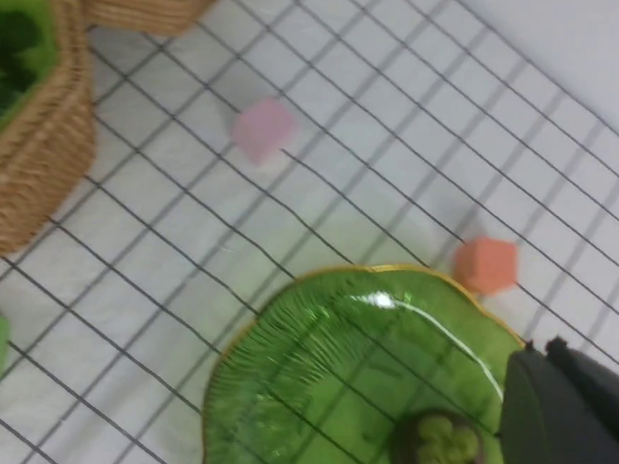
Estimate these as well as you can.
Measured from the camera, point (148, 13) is 0.442 m away.
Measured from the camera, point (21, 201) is 0.378 m away.
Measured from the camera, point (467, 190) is 0.557 m away.
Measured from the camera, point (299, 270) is 0.493 m away.
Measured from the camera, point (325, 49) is 0.576 m away.
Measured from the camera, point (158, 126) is 0.509 m away.
